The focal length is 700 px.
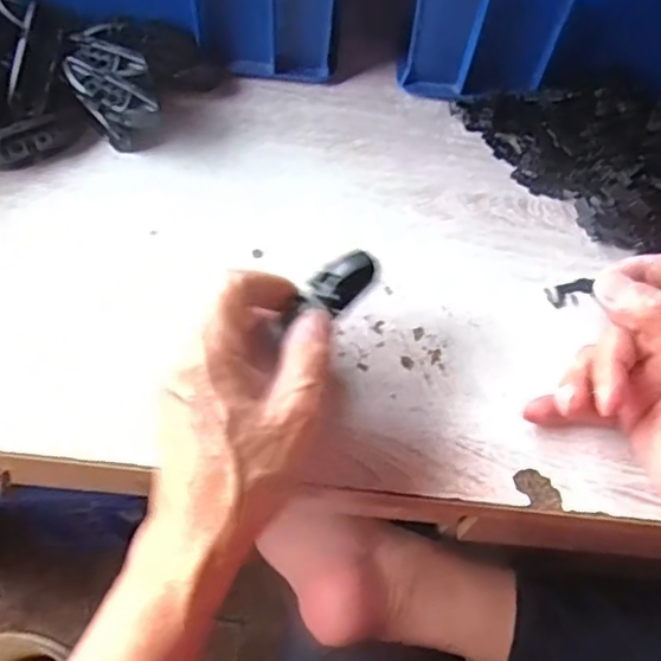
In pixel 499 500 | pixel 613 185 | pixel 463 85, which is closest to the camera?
pixel 499 500

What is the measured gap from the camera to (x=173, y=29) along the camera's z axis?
1.522 feet

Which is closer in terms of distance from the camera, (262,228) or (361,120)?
(262,228)

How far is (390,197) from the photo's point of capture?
45.3cm

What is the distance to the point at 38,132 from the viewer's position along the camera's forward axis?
438 millimetres

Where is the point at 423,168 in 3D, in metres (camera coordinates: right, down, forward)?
(0.062, -0.108, 0.467)

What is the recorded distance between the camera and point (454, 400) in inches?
15.47

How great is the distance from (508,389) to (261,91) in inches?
10.59

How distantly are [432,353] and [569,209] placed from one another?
0.143 meters

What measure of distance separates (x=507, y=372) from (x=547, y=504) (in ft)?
0.249

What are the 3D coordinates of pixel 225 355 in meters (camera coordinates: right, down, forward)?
(-0.046, 0.011, 0.308)

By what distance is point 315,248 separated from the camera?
43.5cm

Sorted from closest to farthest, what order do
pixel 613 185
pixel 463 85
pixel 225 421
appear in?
pixel 225 421 < pixel 613 185 < pixel 463 85

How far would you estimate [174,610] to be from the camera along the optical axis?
0.281 meters

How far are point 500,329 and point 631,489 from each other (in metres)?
0.112

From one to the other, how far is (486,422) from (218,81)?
0.293 m

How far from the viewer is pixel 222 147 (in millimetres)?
467

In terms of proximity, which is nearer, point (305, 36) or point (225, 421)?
point (225, 421)

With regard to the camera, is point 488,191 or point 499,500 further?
point 488,191

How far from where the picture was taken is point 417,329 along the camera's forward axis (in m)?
0.411

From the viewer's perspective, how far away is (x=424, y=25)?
442mm

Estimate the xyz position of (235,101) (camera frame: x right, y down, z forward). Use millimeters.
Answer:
(-66, -159, 486)

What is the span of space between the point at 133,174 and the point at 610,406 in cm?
31.6
